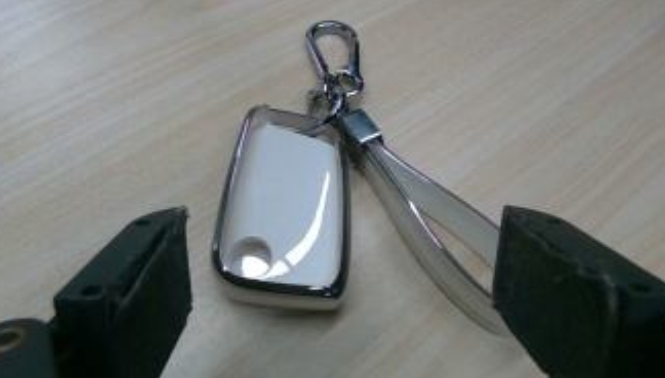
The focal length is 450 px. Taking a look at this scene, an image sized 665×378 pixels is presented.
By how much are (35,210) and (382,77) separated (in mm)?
138

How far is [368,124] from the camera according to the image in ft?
0.504

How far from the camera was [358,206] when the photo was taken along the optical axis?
155mm

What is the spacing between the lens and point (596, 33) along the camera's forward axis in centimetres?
21.6

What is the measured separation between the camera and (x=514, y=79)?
195 millimetres

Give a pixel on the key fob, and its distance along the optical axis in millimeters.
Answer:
[284,206], 139 millimeters

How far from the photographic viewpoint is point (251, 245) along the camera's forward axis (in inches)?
5.17

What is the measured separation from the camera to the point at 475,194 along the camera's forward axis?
0.162 meters

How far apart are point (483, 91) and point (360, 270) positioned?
0.097 metres

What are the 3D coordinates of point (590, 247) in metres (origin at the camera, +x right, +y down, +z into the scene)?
(0.045, 0.010, 0.079)

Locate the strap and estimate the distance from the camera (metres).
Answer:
(423, 229), 0.138 metres

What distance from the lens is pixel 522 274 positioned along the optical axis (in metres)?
0.089

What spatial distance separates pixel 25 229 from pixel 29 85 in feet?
0.212

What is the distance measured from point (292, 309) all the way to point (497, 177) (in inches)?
3.52

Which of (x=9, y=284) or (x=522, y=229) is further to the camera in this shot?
(x=9, y=284)

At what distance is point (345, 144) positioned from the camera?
0.516ft

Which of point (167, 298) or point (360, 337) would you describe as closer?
point (167, 298)

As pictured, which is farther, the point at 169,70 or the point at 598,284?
the point at 169,70

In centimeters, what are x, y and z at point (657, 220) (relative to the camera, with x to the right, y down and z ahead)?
(11.6, 1.1, 16.4)
